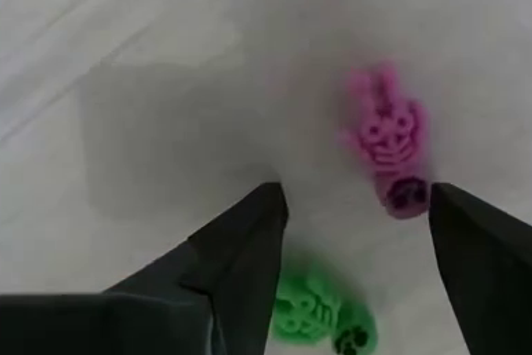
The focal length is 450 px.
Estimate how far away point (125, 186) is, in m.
0.099
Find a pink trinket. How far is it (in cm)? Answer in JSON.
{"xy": [389, 138], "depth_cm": 9.9}
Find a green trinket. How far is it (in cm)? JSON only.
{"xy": [320, 319], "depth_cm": 10.5}
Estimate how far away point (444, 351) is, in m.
0.117
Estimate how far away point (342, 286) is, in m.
0.111
